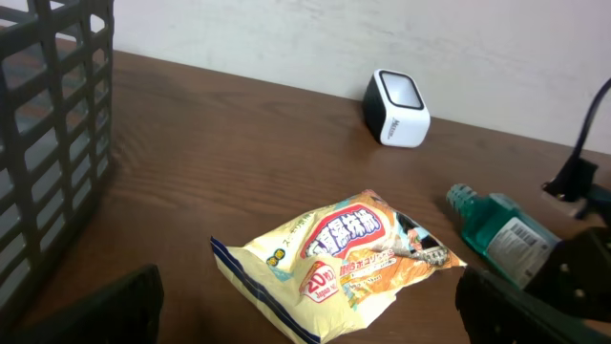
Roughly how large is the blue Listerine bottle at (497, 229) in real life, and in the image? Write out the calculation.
Actual size ≈ 13.3 cm
Edge pixels: (450, 191), (542, 266)
Size in pixels = sqrt((542 - 450)^2 + (266 - 191)^2) = 119 px
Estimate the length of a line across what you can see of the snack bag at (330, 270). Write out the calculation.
Actual size ≈ 17.6 cm
Edge pixels: (246, 297), (435, 238)
Size in pixels = sqrt((435 - 246)^2 + (297 - 238)^2) = 198 px
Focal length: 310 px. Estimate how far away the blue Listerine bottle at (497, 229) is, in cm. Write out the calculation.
Depth = focal length * actual size / size in pixels = 310 * 13.3 / 119 = 34.6 cm
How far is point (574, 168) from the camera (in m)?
0.286
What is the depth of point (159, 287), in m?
0.095
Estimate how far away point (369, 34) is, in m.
0.557
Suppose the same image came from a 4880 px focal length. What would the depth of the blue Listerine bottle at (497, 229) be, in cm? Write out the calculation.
Depth = focal length * actual size / size in pixels = 4880 * 13.3 / 119 = 545.4 cm
